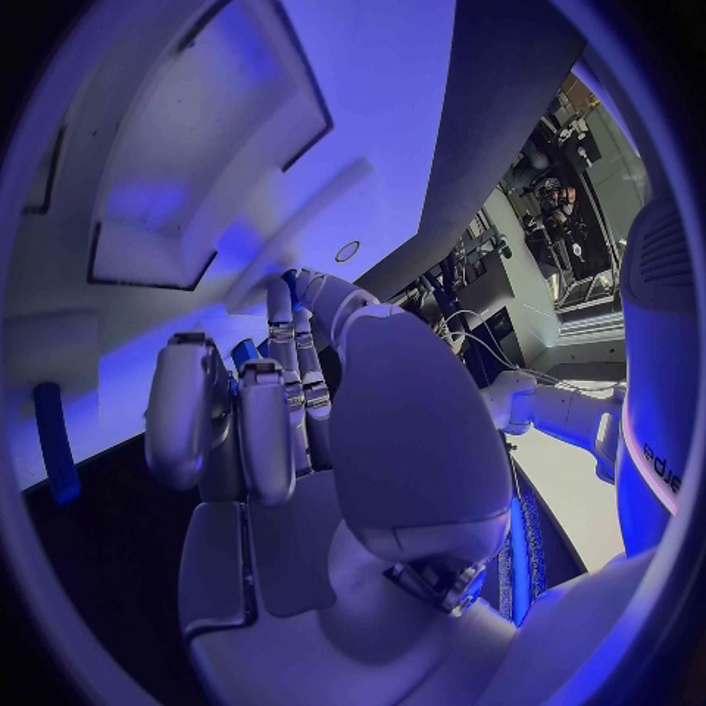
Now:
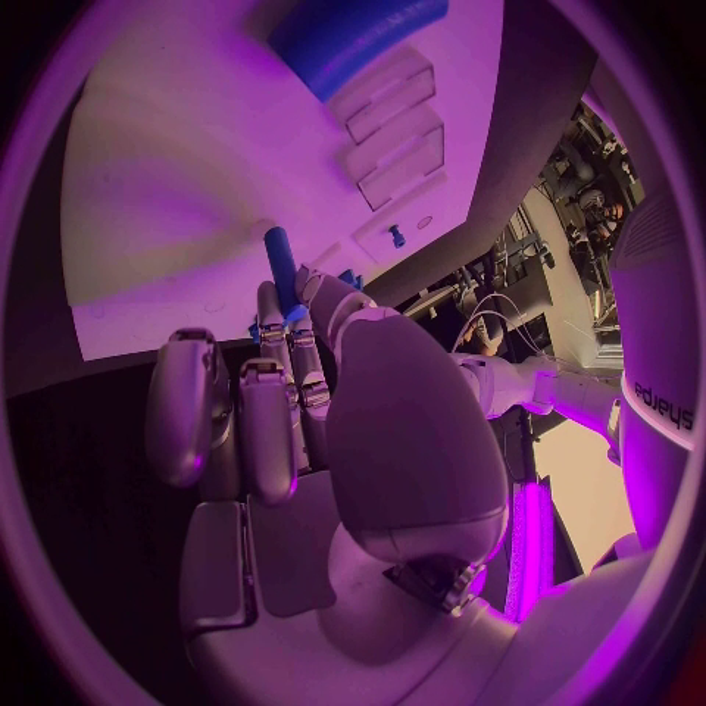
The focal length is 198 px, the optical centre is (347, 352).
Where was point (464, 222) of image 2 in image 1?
[416, 234]
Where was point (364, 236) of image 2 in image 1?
[242, 300]
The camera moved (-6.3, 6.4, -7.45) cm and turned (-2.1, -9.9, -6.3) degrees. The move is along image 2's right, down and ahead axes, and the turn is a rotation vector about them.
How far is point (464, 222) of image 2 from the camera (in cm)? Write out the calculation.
Same point in image 1: (416, 234)
Lens distortion: too large to triangulate
Depth by eye ≈ 29.5 cm
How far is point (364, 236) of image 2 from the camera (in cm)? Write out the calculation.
Same point in image 1: (242, 300)
Lens distortion: too large to triangulate
Depth by eye ≈ 20.2 cm
